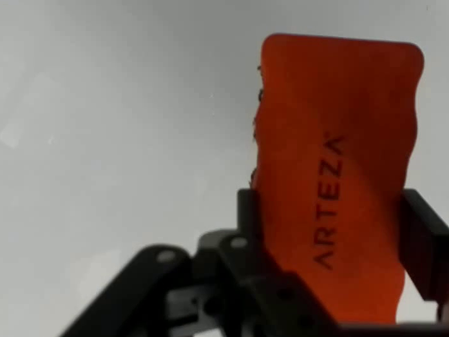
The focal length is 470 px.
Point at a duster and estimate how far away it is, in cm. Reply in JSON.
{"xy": [335, 178], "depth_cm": 15.9}
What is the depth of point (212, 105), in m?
0.355
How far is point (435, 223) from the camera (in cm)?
13.7
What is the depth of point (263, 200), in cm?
15.8
